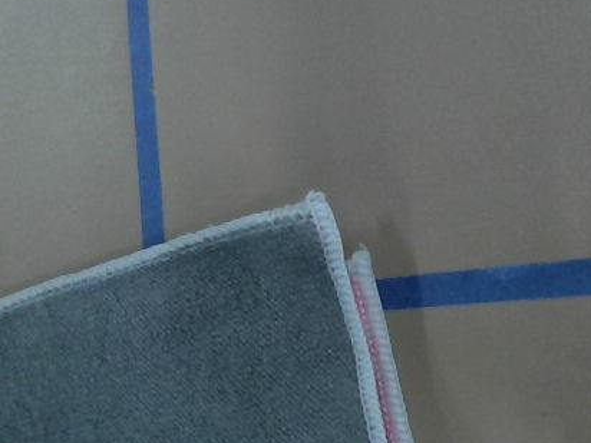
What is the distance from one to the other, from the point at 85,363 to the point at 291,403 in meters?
0.084

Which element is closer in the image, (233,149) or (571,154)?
(571,154)

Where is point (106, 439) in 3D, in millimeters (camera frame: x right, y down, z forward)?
(-66, 77, 242)

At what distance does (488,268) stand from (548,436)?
0.049m

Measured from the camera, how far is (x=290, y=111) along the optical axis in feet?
0.737

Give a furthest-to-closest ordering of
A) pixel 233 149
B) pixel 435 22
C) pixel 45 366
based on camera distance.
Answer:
pixel 45 366
pixel 233 149
pixel 435 22

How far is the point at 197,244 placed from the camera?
0.739ft

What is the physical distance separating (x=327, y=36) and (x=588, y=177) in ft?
0.315

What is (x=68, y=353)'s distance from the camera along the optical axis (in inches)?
9.92

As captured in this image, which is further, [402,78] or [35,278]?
[35,278]

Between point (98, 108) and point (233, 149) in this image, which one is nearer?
point (233, 149)

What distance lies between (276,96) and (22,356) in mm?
139

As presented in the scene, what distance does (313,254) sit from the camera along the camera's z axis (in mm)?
206

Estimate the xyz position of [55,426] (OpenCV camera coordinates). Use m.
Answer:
(-0.088, 0.075, 0.254)

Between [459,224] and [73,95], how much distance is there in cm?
16.6

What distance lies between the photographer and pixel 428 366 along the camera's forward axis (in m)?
0.197

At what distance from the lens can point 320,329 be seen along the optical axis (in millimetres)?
206

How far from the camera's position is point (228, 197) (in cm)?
23.4

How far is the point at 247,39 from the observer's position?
23.5 cm

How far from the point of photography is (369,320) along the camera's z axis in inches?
8.02

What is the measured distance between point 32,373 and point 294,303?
114mm

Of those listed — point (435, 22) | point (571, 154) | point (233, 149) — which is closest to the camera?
point (571, 154)

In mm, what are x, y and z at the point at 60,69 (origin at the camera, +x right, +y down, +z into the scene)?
(-95, -62, 277)
